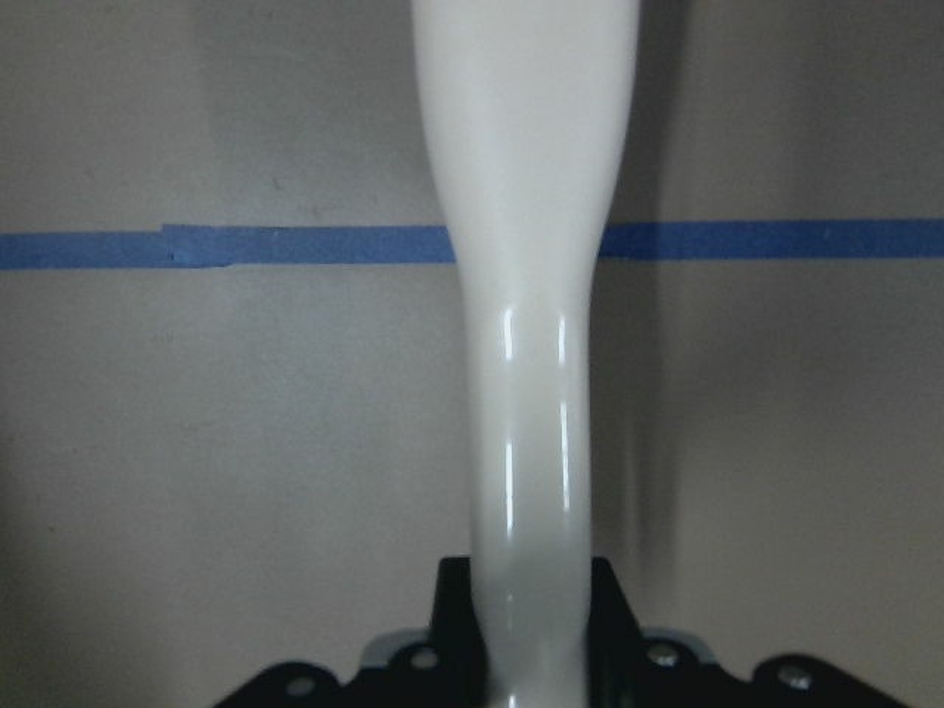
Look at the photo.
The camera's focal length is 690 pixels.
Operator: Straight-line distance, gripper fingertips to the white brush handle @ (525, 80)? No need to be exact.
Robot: about 0.11 metres
